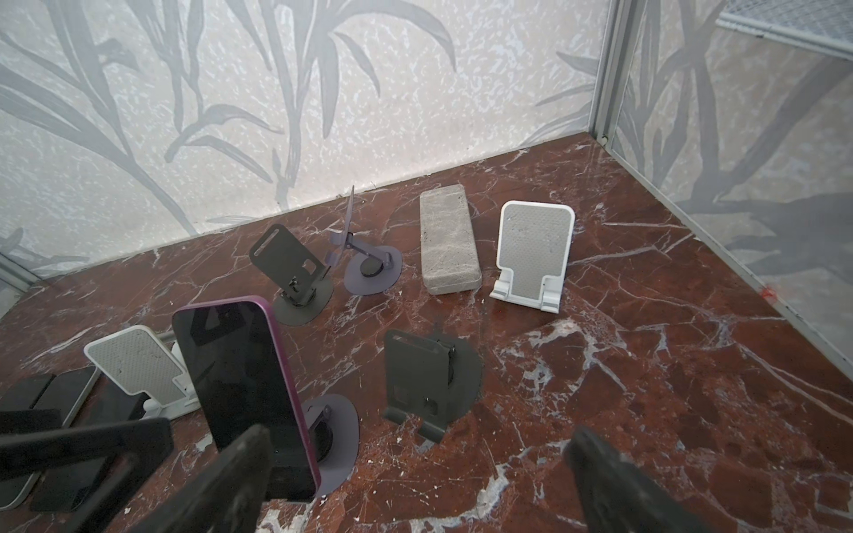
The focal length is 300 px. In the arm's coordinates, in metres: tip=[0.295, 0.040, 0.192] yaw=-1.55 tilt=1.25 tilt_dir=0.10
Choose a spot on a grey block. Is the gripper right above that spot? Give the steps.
Grey block: pixel (451, 272)
Where the gripper would land: (479, 523)
Gap right in the image ≈ 0.001 m
Gap up in the image ≈ 0.204 m
Image right, in the arm's axes = (cos(yaw), sin(yaw)) = (cos(-1.55), sin(-1.55)) = (0.021, -1.000)
Image up, in the arm's axes = (-sin(yaw), cos(yaw)) = (1.000, 0.021)
Move = gap right * image right + gap up * image up = 0.001 * (0.021, -1.000) + 0.204 * (1.000, 0.021) = (0.204, 0.003) m
Goal = tip + move = (0.295, 0.040) + (0.204, 0.003) = (0.499, 0.043) m
Length of the move = sqrt(0.204^2 + 0.003^2) = 0.204 m
Lined up (within 0.02 m)? 0.204 >= 0.02, so no
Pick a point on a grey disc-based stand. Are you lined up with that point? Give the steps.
Grey disc-based stand: pixel (433, 369)
Where the gripper would land: (479, 523)
Gap right in the image ≈ -0.017 m
Gap up in the image ≈ 0.082 m
Image right, in the arm's axes = (cos(yaw), sin(yaw)) = (cos(-1.55), sin(-1.55)) = (0.021, -1.000)
Image up, in the arm's axes = (-sin(yaw), cos(yaw)) = (1.000, 0.021)
Move = gap right * image right + gap up * image up = -0.017 * (0.021, -1.000) + 0.082 * (1.000, 0.021) = (0.082, 0.019) m
Goal = tip + move = (0.295, 0.040) + (0.082, 0.019) = (0.377, 0.059) m
Length of the move = sqrt(0.082^2 + 0.019^2) = 0.084 m
Lined up (within 0.02 m)? 0.084 >= 0.02, so no
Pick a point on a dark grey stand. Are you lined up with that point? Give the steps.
Dark grey stand: pixel (280, 256)
Where the gripper would land: (479, 523)
Gap right in the image ≈ -0.190 m
Gap up in the image ≈ 0.223 m
Image right, in the arm's axes = (cos(yaw), sin(yaw)) = (cos(-1.55), sin(-1.55)) = (0.021, -1.000)
Image up, in the arm's axes = (-sin(yaw), cos(yaw)) = (1.000, 0.021)
Move = gap right * image right + gap up * image up = -0.190 * (0.021, -1.000) + 0.223 * (1.000, 0.021) = (0.219, 0.195) m
Goal = tip + move = (0.295, 0.040) + (0.219, 0.195) = (0.514, 0.235) m
Length of the move = sqrt(0.219^2 + 0.195^2) = 0.293 m
Lined up (within 0.02 m)? 0.293 >= 0.02, so no
